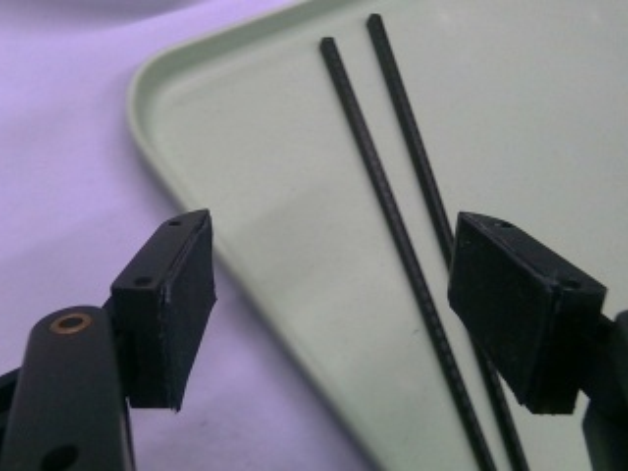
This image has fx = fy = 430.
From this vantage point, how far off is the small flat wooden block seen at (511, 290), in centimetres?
I don't see any small flat wooden block in this image.
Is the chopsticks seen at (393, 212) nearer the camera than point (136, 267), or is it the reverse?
point (136, 267)
